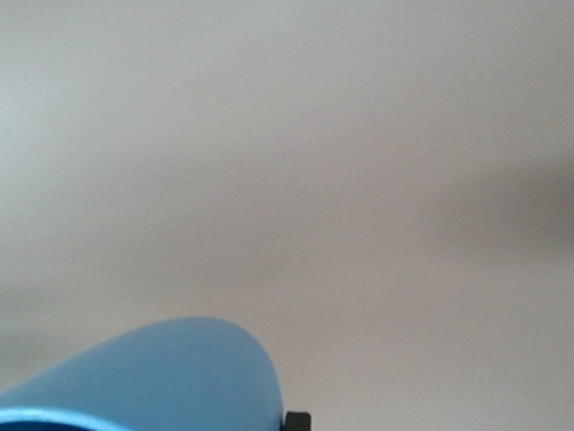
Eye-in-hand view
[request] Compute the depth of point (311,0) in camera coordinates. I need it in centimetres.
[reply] 42.0
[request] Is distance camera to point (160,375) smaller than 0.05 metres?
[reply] no
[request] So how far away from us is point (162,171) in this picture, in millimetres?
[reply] 552
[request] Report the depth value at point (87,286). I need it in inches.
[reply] 26.8
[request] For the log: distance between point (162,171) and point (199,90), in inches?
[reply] 4.0
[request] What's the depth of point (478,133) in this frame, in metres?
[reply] 0.404
